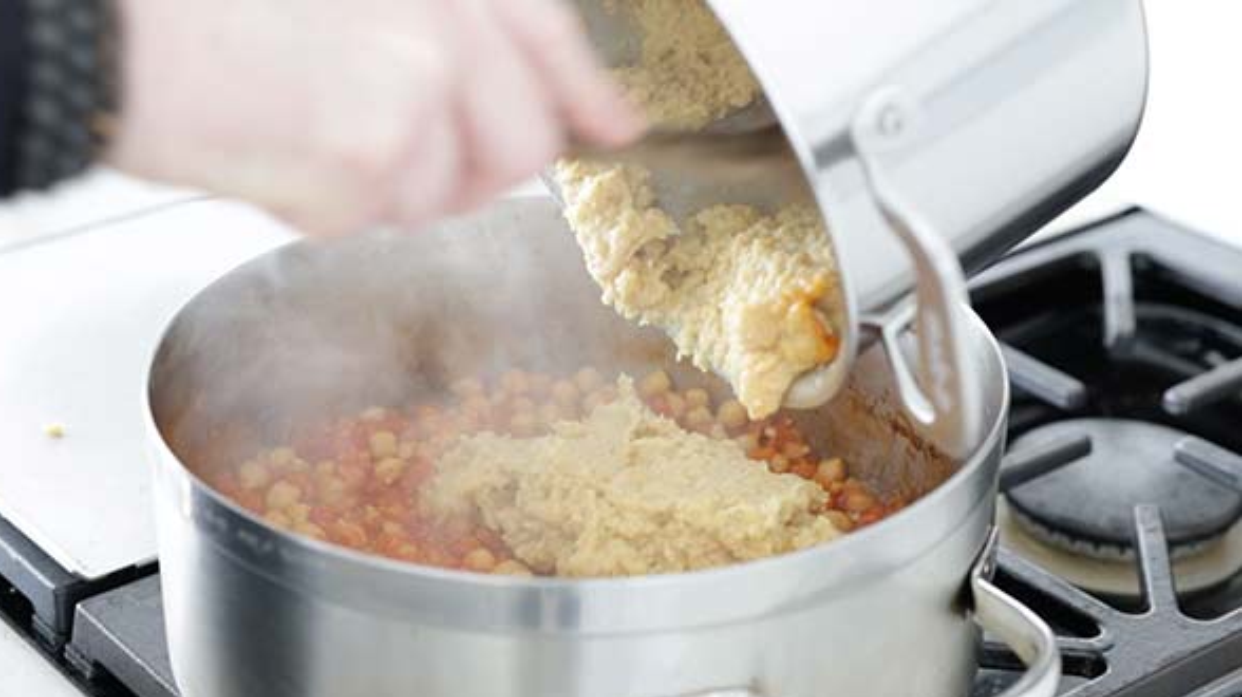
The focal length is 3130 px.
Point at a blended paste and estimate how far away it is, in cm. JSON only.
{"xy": [624, 497], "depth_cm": 93.9}
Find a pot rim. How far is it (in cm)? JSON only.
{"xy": [575, 594], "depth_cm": 80.4}
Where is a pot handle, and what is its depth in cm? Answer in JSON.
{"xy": [932, 288], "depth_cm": 81.0}
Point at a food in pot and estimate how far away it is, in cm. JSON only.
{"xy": [518, 406], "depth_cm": 105.5}
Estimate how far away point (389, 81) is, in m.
0.74
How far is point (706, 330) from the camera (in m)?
0.91
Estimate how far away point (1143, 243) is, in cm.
121.1
